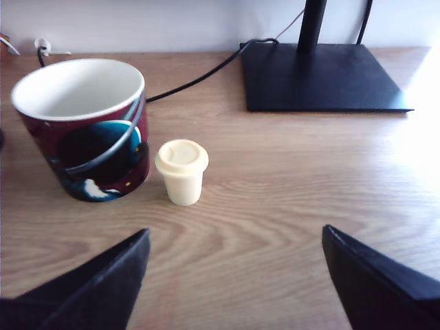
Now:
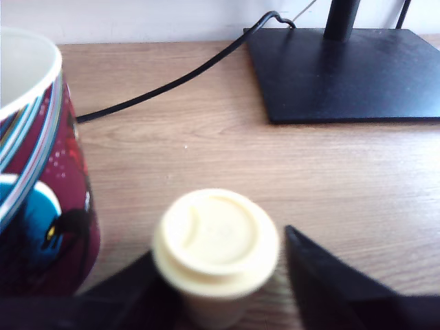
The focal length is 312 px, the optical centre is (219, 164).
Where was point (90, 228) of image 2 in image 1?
[147, 155]
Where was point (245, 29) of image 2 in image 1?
[240, 44]
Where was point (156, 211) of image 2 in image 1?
hidden
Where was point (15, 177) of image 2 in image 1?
[130, 122]
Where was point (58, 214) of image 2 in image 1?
[140, 142]
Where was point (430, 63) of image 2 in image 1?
[367, 71]
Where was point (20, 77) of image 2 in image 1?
[119, 83]
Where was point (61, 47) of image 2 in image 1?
[111, 55]
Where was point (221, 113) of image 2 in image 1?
[218, 103]
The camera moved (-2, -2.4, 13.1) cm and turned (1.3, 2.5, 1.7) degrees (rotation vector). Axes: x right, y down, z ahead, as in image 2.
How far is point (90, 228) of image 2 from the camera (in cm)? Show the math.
In image 1: (147, 155)
Lens distortion: small
Corrected for the turn = (147, 155) rotated by (-1.3, -2.5, -1.7) degrees = (132, 164)
Shift in y = 164 − 228 = -64 px
Pixels from centre = 164 − 164 = 0 px
Depth = (focal length × move down − pixels from centre × move ahead) ÷ shift = (312 × (-2.4) − 0 × 13.1) ÷ (-64) = (-748.8 − 0) ÷ (-64) = -748.8 ÷ (-64) = 11.7 cm
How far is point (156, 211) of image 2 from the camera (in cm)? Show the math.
In image 1: hidden, so can't triangulate
Depth by eye ≈ 15.3 cm
